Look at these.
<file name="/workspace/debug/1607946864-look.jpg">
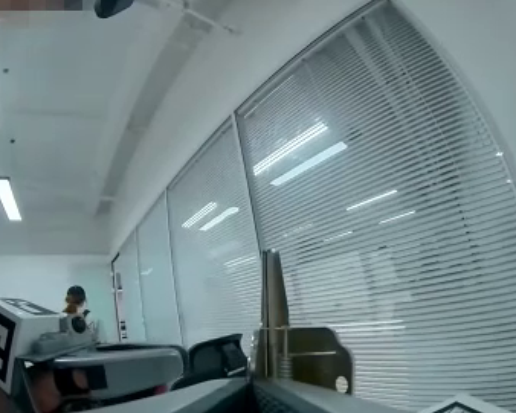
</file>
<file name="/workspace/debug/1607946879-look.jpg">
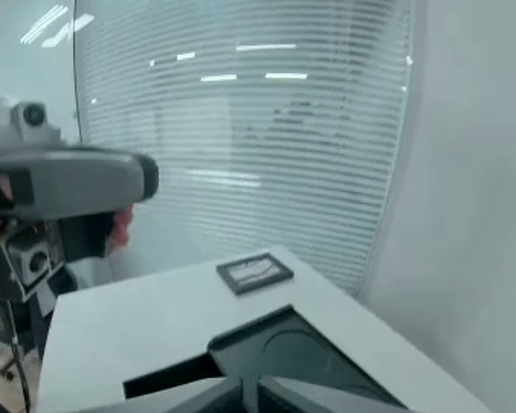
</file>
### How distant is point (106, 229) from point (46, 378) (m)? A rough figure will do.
Best guess: 0.3 m.

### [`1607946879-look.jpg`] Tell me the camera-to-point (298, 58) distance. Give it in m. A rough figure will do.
That's 0.6 m.

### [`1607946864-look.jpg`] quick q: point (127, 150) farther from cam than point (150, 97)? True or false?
true

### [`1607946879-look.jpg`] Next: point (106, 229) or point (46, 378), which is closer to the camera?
Point (106, 229) is closer to the camera.

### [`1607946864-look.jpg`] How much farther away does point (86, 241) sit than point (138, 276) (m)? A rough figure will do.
Estimated 1.1 m.

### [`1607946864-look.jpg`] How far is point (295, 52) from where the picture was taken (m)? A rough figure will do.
Estimated at 1.2 m.

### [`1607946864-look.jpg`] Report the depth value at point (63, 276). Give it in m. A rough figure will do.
Maybe 3.3 m.

